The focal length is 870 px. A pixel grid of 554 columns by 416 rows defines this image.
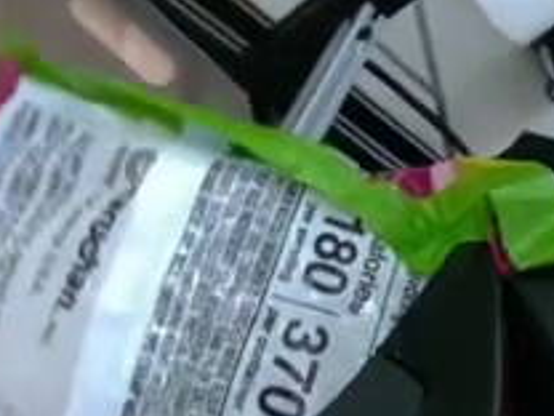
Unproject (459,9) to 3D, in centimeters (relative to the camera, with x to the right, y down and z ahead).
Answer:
(85.1, -92.3, 388.9)

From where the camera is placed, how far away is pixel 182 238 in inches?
4.68

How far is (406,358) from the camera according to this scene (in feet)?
0.24

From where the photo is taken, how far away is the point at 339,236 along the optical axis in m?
0.11

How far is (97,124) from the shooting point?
13.0 cm

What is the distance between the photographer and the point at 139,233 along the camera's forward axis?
0.398 ft

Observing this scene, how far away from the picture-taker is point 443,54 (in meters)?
3.43

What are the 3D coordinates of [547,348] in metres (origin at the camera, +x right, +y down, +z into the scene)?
(0.024, 0.012, 0.075)

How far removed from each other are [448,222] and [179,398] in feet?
0.13

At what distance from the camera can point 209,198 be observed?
0.12 meters

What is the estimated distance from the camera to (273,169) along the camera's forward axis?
0.390 ft

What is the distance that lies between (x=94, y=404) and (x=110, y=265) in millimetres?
18

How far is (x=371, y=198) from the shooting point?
113 mm

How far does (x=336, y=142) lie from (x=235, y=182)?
0.50 meters

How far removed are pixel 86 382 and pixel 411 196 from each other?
0.05 m

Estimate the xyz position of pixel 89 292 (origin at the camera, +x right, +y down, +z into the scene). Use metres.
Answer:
(-0.024, 0.011, 0.122)
